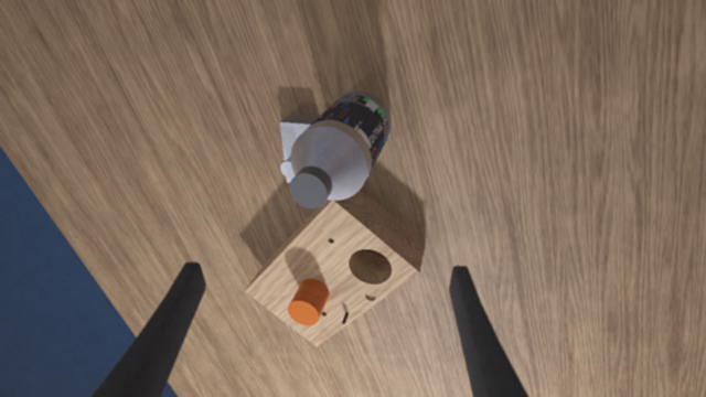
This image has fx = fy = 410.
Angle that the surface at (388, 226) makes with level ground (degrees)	90°
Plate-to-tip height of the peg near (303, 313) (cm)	3.9 cm
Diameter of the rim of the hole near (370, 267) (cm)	5.0 cm
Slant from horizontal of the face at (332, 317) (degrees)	1°
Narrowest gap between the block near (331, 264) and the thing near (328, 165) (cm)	3.4 cm
